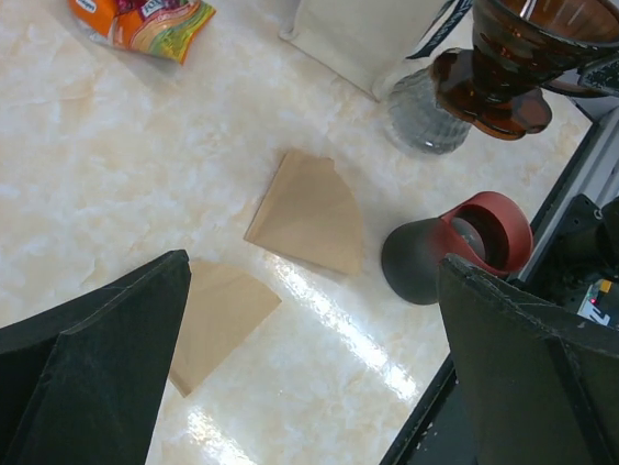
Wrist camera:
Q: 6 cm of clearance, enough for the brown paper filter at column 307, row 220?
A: No.
